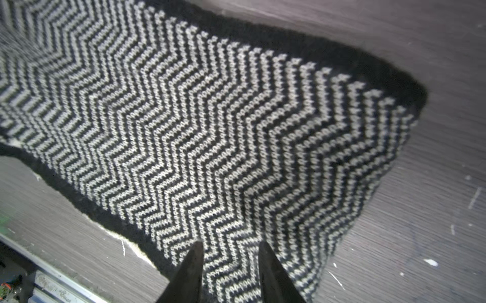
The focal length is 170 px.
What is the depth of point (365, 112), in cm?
10.7
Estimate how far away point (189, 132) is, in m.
0.137
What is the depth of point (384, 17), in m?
0.120
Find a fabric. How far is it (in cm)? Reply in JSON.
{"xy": [221, 130], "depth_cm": 13.0}
